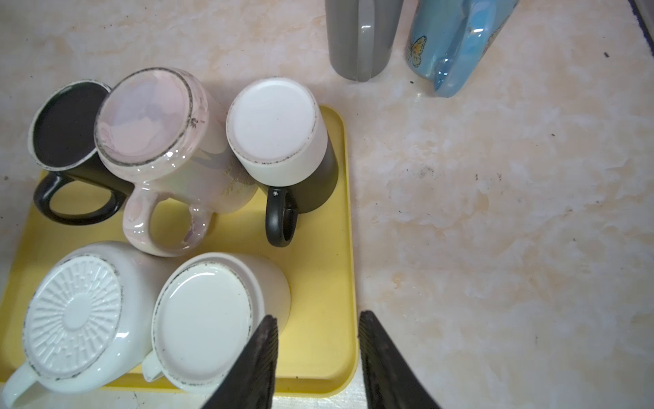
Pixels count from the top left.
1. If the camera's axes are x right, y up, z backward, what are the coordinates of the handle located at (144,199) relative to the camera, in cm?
(-12.2, -0.4, -16.1)
